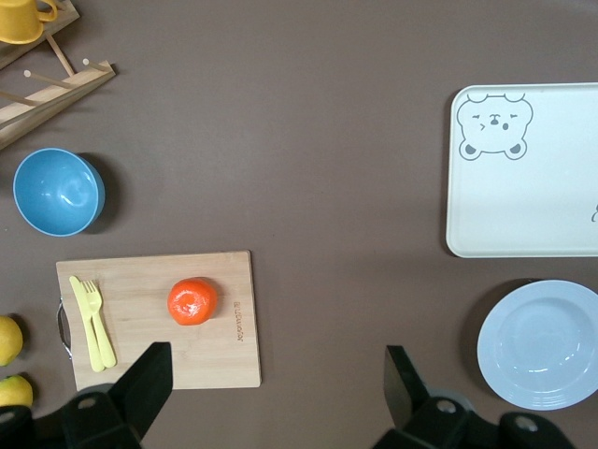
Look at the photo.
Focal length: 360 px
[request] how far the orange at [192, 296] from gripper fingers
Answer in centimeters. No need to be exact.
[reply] Around 41 centimeters
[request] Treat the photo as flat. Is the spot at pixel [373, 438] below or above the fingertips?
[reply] Below
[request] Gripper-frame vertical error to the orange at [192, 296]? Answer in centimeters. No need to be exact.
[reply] Down 7 centimeters
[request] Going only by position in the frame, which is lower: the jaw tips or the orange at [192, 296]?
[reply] The jaw tips
